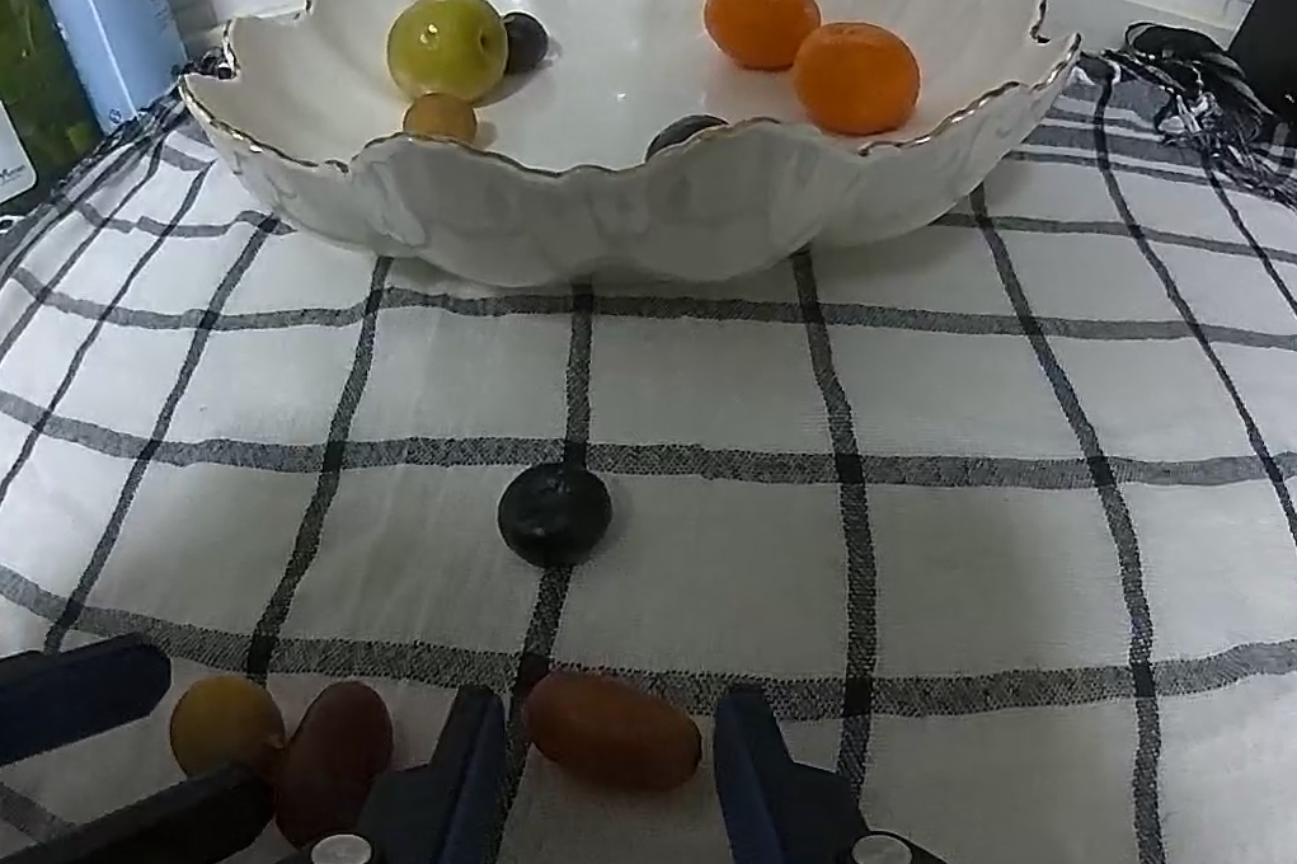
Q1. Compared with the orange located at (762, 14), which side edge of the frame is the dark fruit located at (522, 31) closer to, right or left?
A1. left

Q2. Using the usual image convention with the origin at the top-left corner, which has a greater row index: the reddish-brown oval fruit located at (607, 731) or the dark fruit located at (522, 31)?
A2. the reddish-brown oval fruit

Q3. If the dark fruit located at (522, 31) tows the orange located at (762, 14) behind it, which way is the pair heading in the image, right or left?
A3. left

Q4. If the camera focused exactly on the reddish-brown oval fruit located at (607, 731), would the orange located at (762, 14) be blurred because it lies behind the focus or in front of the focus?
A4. behind the focus

